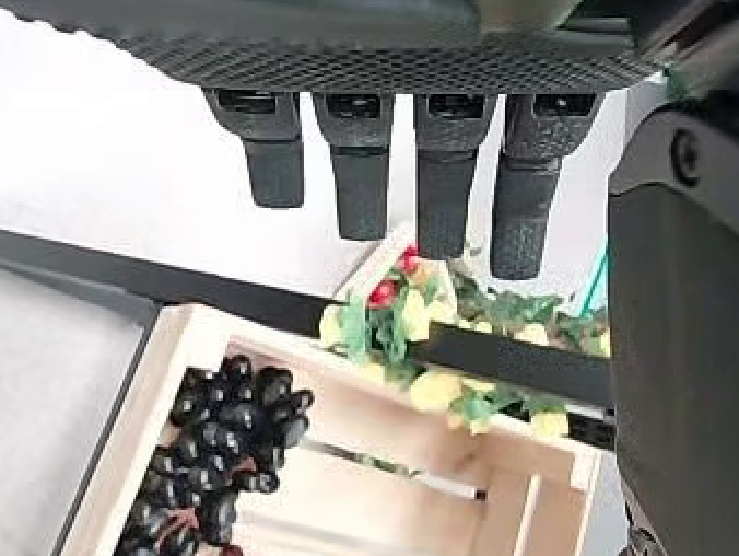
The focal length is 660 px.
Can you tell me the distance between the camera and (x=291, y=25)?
0.199ft

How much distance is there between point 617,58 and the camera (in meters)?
0.079

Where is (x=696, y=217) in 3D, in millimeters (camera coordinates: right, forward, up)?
(32, 64, 6)

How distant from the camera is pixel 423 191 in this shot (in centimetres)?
16.2

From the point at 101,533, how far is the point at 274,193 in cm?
31.6

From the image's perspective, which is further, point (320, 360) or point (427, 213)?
point (320, 360)

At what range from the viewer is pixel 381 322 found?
0.420 m

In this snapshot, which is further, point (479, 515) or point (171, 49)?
point (479, 515)

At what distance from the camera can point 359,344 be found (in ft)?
1.375

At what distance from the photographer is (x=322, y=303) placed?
0.449 m

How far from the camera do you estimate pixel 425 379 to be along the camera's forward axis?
429mm

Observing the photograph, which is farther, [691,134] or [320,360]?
[320,360]

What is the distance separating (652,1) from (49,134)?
784mm

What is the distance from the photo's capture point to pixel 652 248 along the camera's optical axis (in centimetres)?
7.3

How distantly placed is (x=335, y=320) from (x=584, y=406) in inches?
6.24

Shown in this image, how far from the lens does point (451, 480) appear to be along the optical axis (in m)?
0.629

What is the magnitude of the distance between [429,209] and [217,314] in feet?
0.904

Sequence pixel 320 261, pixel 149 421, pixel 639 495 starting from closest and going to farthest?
pixel 639 495 < pixel 149 421 < pixel 320 261

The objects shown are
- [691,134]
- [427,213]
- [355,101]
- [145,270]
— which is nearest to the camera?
[691,134]

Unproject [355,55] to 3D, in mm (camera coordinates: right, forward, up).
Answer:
(-2, 86, 28)

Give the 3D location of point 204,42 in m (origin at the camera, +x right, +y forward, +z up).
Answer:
(-0.018, 0.074, 0.026)

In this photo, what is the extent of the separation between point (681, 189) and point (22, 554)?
2.983ft

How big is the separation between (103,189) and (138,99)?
0.120m
